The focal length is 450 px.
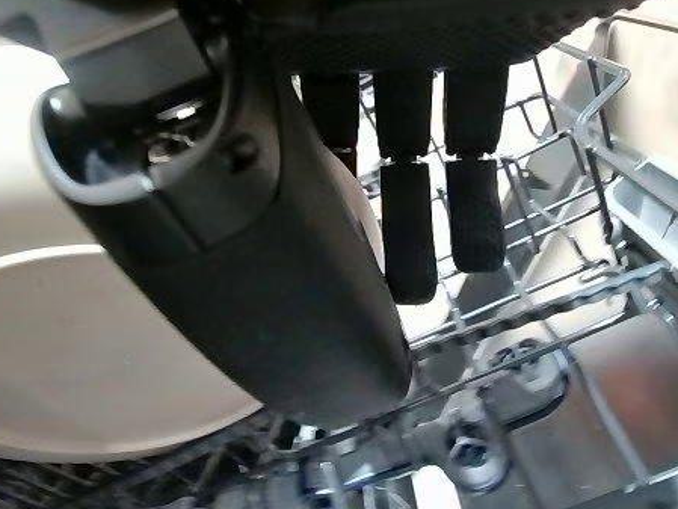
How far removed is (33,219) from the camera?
0.164 meters

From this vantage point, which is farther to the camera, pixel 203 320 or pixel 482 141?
pixel 482 141

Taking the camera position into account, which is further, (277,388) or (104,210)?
(277,388)

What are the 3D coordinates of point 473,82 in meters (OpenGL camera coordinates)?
(0.038, 0.048, -0.126)

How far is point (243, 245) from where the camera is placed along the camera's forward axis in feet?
0.193

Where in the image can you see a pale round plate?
(49, 320)

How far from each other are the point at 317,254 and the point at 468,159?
3.39 inches

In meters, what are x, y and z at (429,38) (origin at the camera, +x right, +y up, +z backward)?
(0.015, 0.036, -0.077)

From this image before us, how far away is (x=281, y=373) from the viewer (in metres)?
0.077

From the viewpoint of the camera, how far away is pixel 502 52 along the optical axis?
0.083 metres

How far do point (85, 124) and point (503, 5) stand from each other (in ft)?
0.187

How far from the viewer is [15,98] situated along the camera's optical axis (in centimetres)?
16.4

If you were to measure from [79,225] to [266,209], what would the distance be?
13.4 cm

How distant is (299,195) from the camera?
6.2 cm

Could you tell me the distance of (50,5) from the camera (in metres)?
0.049

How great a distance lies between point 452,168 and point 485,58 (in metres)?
0.053

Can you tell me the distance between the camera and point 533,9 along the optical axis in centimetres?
6.6
